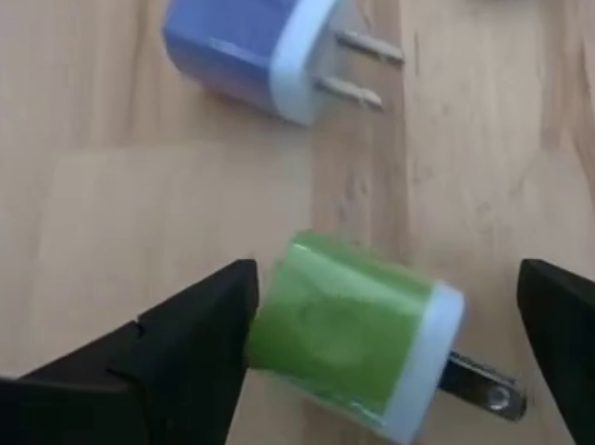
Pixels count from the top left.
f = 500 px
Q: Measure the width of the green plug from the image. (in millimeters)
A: 32 millimetres
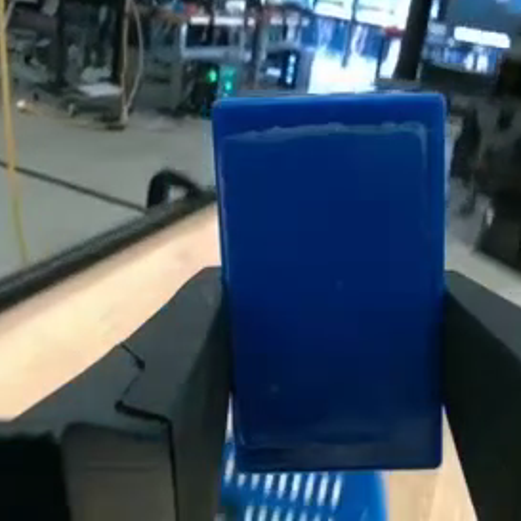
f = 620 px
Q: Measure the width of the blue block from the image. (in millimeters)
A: 33 millimetres
